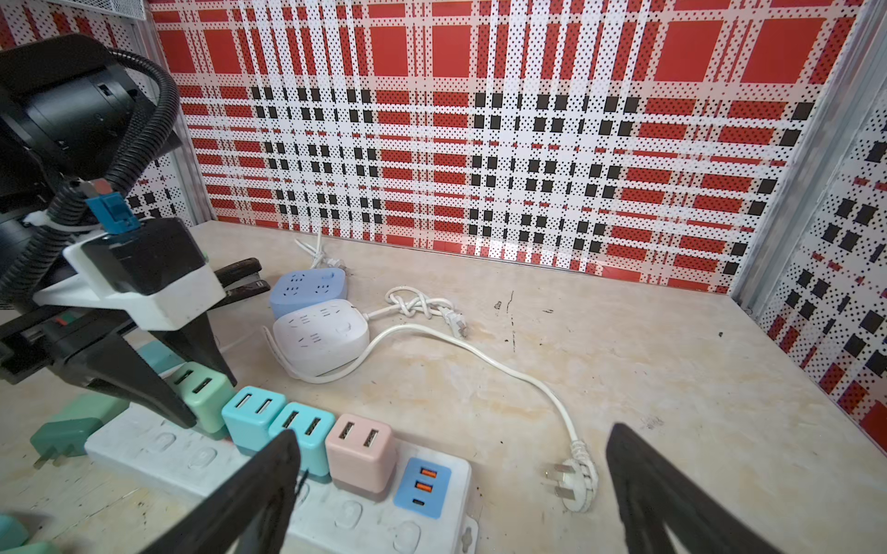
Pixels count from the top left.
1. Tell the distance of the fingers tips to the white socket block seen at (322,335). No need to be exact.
31 centimeters
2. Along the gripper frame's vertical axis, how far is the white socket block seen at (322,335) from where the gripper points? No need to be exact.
down by 14 centimeters
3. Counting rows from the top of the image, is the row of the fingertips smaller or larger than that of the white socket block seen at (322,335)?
larger
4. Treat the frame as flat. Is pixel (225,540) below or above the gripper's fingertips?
below
